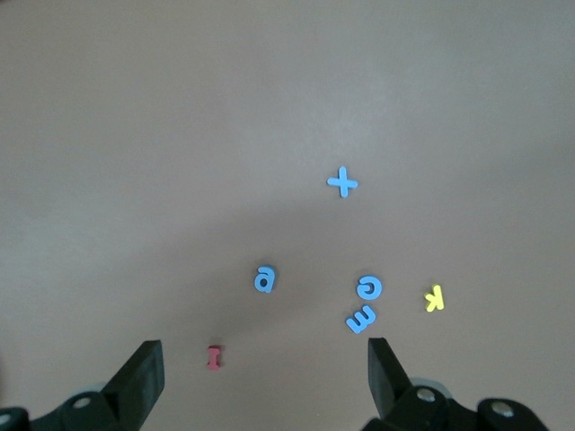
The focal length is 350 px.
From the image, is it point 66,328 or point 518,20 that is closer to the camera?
point 518,20

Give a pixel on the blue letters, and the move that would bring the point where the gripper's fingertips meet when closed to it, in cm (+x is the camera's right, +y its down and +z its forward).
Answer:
(367, 318), offset (11.5, 7.4, 29.5)

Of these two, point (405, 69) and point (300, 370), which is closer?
point (405, 69)

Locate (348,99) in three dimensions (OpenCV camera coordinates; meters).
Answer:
(0.072, -0.145, 0.428)

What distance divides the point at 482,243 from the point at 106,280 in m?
0.499

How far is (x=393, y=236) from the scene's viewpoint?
449mm

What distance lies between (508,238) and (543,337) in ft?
0.478

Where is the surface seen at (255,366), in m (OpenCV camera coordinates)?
(-0.046, 0.206, 0.475)

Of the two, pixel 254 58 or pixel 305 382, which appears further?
pixel 305 382

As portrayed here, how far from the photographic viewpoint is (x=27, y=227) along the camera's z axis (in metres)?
0.457

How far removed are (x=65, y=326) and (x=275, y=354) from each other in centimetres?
29.2

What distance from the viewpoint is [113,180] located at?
0.446 m

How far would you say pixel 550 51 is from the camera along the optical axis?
1.361 ft

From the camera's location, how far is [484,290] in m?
0.455

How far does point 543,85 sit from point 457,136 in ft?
0.382

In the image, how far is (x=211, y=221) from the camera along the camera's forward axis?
0.451 meters

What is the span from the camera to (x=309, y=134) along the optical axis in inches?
17.11

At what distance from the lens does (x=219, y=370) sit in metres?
0.477
